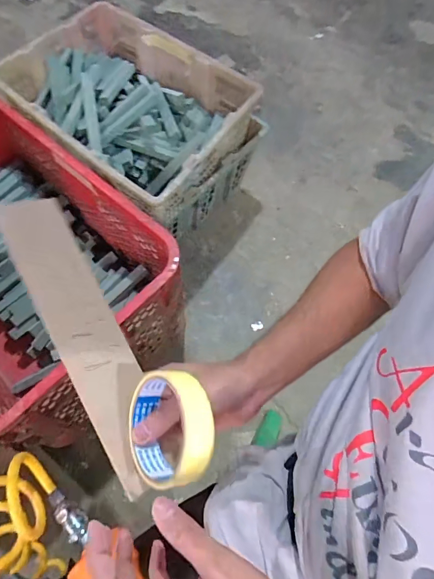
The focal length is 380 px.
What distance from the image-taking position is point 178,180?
69.8 centimetres

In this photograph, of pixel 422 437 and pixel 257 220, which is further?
pixel 257 220

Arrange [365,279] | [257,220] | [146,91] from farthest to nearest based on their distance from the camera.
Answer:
[257,220]
[146,91]
[365,279]

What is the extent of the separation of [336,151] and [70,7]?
1.140m

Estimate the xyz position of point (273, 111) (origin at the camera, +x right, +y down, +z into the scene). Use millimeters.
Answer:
(175, -557, 1195)

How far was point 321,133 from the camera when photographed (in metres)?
1.147

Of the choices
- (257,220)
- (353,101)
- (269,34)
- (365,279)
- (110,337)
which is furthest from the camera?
(269,34)

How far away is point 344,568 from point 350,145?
1.098 metres

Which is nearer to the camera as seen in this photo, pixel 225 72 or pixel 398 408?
pixel 398 408

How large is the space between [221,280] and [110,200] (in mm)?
346

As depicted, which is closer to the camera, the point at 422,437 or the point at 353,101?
the point at 422,437

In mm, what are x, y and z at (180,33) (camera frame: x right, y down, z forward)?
(-136, -942, 1392)

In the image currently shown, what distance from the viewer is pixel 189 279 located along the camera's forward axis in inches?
36.97

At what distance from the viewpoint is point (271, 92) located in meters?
1.266

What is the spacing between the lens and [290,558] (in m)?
0.338

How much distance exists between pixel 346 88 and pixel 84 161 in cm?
94.2

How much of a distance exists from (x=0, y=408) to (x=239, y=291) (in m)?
0.552

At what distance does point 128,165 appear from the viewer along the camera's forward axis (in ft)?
2.610

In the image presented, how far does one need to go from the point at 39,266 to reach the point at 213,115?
69.3cm

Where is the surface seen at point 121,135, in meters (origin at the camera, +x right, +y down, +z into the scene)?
(-0.202, -0.327, 0.796)

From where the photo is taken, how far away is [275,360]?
36.8 centimetres

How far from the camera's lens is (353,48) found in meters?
1.298

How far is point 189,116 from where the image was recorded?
86.9 centimetres
